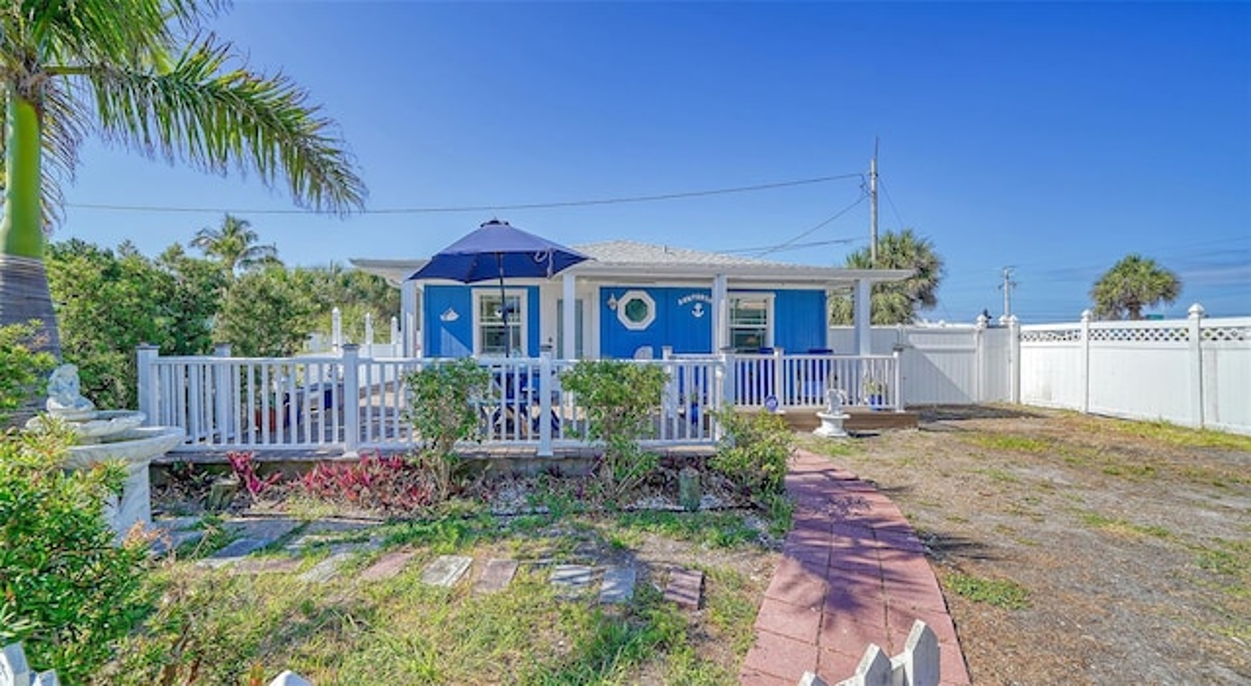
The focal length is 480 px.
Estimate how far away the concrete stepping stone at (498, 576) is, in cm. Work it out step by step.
Opposite edges: (474, 590), (517, 561)
Physical size ≈ 32.0 cm
Size in the image = √((517 - 474)² + (590 - 561)²) = 52 px
Depth = focal length × physical size / size in the image = 480 × 32.0 / 52 = 295.4 cm
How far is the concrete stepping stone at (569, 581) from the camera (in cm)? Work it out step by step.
Opposite edges: (549, 580), (593, 580)
Physical size ≈ 26.8 cm
Size in the image = 593 - 549 = 44 px
Depth = focal length × physical size / size in the image = 480 × 26.8 / 44 = 292.4 cm
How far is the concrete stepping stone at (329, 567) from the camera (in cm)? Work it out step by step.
Opposite edges: (305, 582), (351, 552)
Physical size ≈ 34.4 cm
Size in the image = √((351 - 305)² + (582 - 552)²) = 55 px
Depth = focal length × physical size / size in the image = 480 × 34.4 / 55 = 300.2 cm
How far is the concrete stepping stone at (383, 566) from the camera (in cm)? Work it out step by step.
Opposite edges: (368, 581), (411, 552)
Physical size ≈ 32.6 cm
Size in the image = √((411 - 368)² + (581 - 552)²) = 52 px
Depth = focal length × physical size / size in the image = 480 × 32.6 / 52 = 300.9 cm
